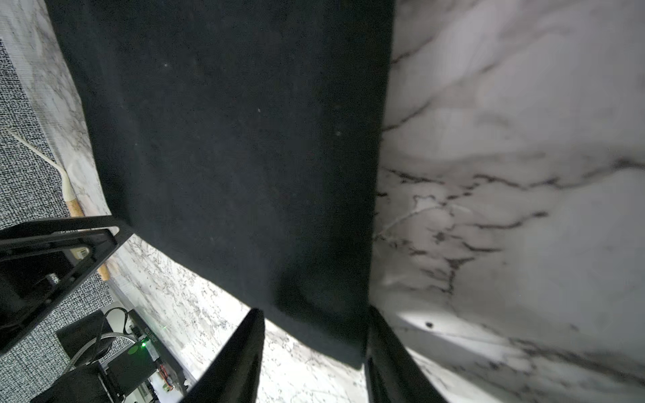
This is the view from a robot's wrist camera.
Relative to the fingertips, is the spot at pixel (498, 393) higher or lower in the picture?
lower
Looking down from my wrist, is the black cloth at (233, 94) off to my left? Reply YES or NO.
YES
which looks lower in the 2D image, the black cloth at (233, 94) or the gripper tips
the gripper tips
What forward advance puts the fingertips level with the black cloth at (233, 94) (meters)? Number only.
0.016
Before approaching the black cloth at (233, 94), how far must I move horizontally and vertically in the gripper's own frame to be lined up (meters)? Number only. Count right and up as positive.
[-0.027, 0.083]
